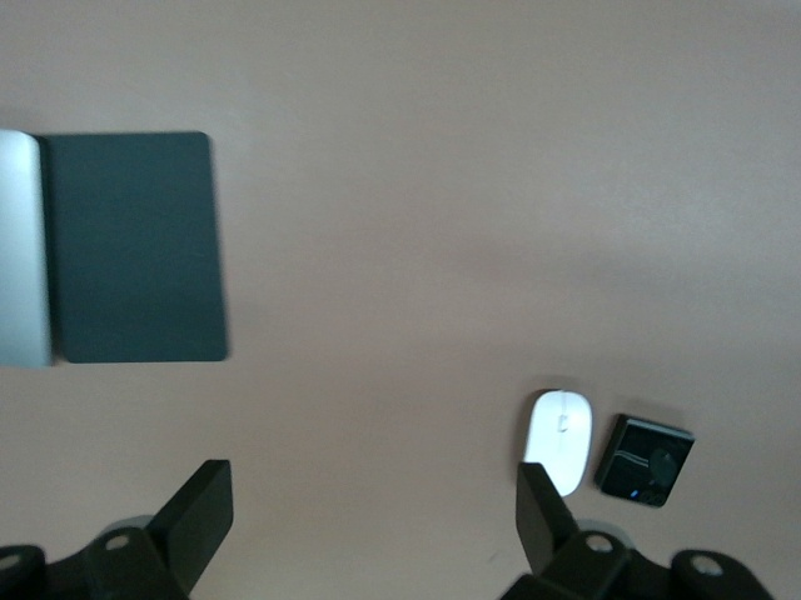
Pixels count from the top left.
How about the small black phone, does it exceed 4 cm across?
Yes.

From the small black phone @ (645,459), how far is the white oval mouse @ (560,440) in centimetres?
9.8 cm.

